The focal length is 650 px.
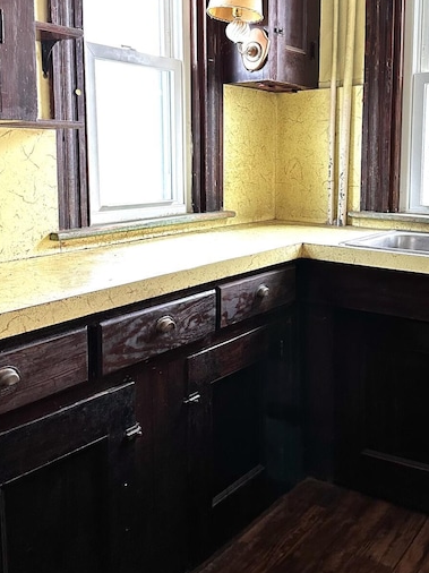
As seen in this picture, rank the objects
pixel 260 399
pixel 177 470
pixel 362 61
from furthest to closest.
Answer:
pixel 362 61 → pixel 260 399 → pixel 177 470

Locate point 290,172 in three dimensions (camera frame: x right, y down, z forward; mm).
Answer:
(358, -538, 3028)

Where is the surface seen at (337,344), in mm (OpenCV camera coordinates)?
(441, 205, 2341)

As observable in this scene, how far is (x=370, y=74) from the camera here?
271cm

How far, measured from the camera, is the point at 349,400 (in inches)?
93.1

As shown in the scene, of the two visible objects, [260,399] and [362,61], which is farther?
[362,61]

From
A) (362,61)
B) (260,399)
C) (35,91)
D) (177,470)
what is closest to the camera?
(35,91)

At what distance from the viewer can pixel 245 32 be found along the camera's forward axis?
2.45m

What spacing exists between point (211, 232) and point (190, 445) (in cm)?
96

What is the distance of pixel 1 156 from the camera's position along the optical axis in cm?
185

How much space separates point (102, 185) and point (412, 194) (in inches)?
52.4

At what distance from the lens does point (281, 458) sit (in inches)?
93.4

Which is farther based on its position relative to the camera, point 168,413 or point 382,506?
point 382,506

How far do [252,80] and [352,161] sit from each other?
61 cm

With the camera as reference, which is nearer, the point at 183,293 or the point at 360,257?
the point at 183,293

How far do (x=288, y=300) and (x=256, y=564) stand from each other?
0.83 metres

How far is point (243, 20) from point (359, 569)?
6.00 feet

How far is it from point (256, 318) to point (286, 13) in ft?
4.22

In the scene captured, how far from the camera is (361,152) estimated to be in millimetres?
2794

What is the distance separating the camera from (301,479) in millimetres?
2529

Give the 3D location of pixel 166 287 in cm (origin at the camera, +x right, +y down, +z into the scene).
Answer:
(-12, 0, 168)

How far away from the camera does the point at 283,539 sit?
7.16ft

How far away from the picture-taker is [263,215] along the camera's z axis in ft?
9.91
